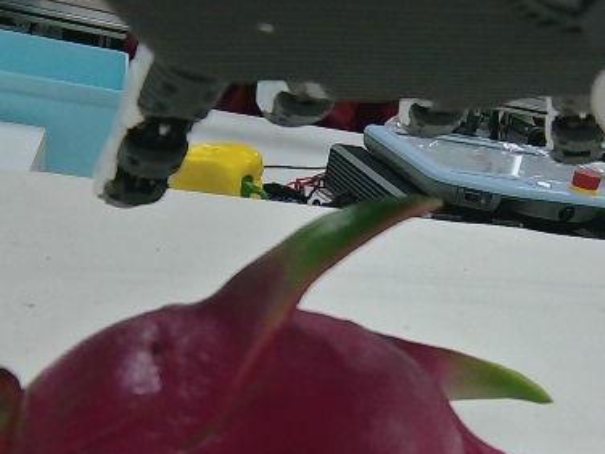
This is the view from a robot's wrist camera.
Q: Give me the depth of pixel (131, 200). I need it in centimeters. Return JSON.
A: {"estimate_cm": 16.6}
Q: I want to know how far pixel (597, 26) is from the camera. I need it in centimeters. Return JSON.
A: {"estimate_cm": 7.8}
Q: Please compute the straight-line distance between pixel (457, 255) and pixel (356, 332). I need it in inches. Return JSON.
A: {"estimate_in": 15.2}
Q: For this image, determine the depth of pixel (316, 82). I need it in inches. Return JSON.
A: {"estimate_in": 4.1}
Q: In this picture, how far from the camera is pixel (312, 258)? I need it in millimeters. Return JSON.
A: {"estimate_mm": 148}
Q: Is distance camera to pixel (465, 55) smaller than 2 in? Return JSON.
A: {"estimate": false}
